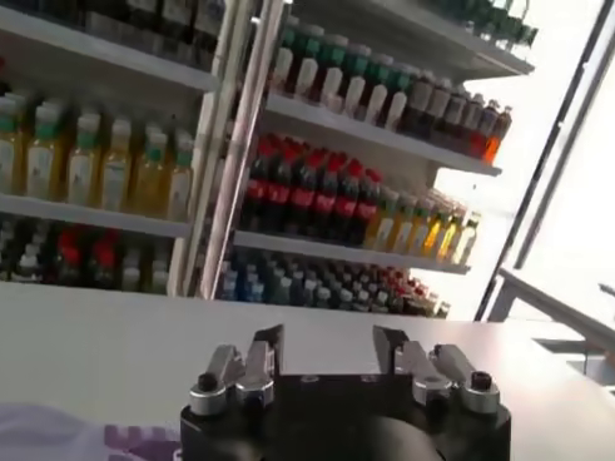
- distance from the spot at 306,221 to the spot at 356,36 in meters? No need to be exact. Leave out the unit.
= 0.7
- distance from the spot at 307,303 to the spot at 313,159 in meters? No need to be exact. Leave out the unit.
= 0.4
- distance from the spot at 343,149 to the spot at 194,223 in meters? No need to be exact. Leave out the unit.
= 0.7
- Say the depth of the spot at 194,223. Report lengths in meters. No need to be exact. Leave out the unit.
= 1.0
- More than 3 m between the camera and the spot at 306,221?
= No.
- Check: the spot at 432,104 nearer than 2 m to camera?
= Yes.
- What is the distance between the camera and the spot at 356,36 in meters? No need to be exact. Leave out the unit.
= 1.4
